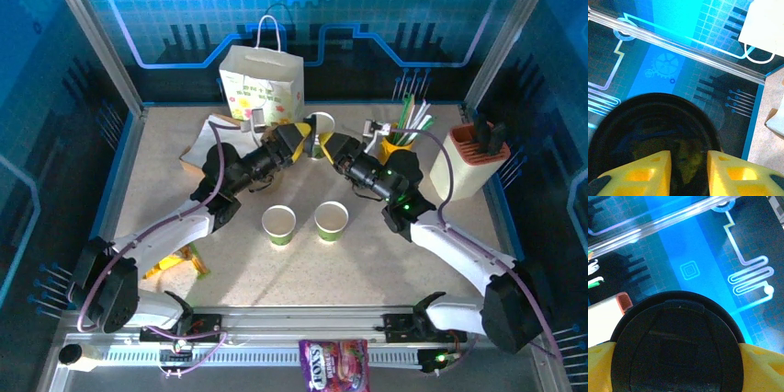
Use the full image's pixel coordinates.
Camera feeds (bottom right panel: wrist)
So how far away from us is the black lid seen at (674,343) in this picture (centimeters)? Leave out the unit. 8.6
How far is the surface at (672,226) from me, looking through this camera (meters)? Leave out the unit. 0.742
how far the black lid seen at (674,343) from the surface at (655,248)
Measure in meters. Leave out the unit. 0.701
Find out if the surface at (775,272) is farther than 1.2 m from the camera nope
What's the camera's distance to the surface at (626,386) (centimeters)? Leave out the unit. 8.3
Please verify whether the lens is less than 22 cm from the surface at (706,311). yep
